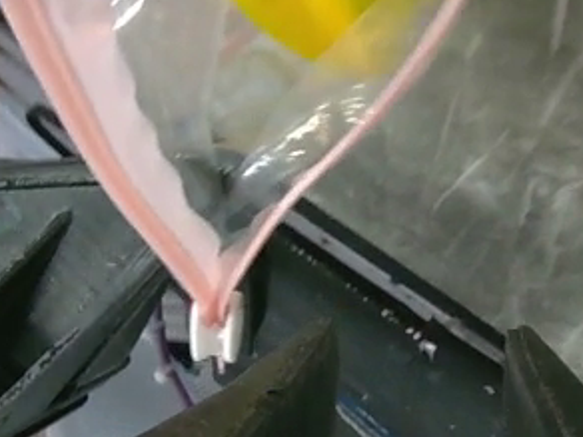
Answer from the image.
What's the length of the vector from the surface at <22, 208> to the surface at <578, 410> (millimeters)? 147 millimeters.
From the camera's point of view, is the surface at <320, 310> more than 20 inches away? No.
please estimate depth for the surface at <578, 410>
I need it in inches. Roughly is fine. 4 inches.
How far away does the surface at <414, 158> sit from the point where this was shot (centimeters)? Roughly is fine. 30 centimeters.
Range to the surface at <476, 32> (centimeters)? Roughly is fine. 25 centimeters.
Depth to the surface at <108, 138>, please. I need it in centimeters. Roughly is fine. 14 centimeters.
